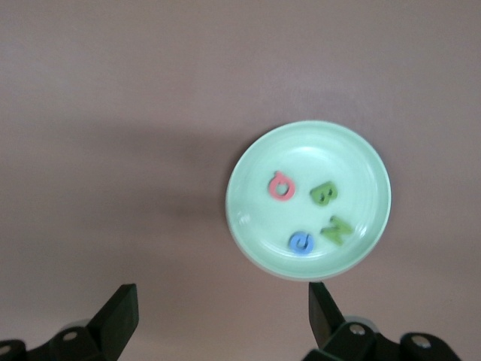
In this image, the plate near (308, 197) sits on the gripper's right.
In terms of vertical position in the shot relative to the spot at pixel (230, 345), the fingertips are further up.
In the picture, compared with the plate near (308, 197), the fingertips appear lower.
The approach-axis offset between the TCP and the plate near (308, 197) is 21.3 centimetres.
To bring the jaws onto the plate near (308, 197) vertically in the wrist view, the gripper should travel 1.5 centimetres up.
